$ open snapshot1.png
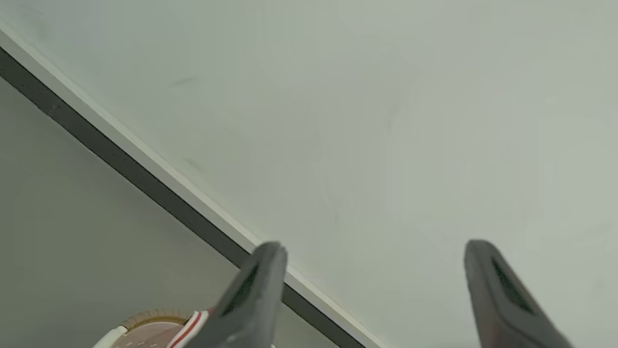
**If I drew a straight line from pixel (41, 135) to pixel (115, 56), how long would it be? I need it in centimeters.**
15.9

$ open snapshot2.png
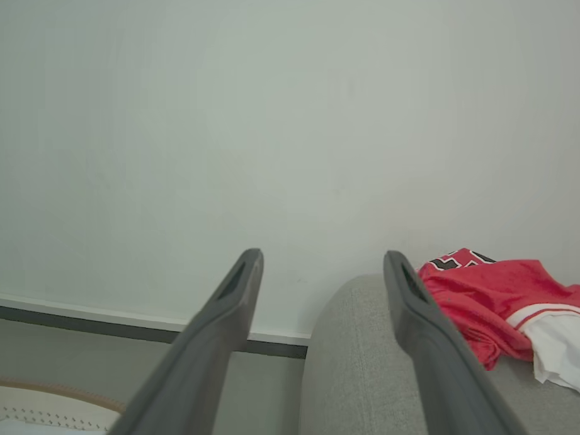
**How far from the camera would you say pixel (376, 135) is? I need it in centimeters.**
52.0

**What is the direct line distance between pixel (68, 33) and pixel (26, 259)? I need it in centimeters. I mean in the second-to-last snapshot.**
29.2

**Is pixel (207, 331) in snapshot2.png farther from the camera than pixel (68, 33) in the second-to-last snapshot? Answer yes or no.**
no

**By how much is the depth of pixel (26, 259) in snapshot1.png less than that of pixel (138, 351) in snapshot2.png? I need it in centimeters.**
14.7

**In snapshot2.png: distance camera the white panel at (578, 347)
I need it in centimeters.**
24.5

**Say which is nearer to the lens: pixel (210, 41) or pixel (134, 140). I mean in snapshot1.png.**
pixel (210, 41)

